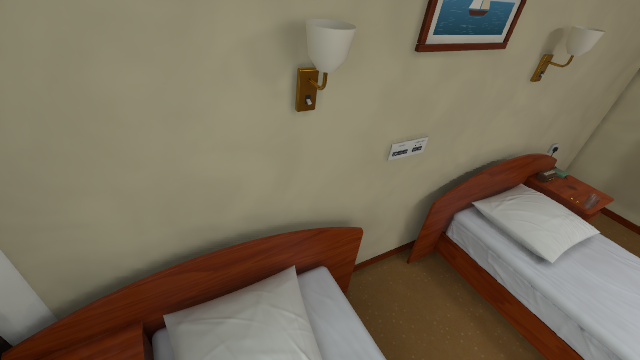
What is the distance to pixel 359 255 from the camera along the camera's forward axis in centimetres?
205.8

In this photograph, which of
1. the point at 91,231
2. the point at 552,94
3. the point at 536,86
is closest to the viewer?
the point at 91,231

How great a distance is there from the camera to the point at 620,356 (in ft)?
4.592

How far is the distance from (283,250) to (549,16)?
1.819 meters

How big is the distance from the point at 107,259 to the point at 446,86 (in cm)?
165.1

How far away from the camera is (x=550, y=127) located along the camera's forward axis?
2388 millimetres

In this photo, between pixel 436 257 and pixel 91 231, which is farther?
pixel 436 257

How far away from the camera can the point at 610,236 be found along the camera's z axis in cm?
275.1

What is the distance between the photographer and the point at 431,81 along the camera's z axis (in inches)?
55.44

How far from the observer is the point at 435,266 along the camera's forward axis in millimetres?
2255

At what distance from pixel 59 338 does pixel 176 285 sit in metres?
0.399

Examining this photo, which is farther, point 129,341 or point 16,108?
point 129,341

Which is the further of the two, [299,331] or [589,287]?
[589,287]

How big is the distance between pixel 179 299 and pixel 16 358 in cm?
51.3

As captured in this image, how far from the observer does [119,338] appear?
1133 mm

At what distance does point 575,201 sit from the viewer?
2.189 meters

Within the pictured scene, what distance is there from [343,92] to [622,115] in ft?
10.202

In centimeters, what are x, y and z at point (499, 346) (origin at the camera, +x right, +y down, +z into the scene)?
(109.1, 101.2, 181.5)

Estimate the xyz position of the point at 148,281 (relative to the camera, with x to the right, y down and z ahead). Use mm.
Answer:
(-633, 375, 1102)

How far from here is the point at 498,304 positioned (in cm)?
190.9

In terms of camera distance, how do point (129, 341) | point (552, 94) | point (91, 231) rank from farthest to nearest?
point (552, 94), point (129, 341), point (91, 231)

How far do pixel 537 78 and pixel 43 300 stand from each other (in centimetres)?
264.6

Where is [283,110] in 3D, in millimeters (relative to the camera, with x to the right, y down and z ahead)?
(-136, -258, 1110)
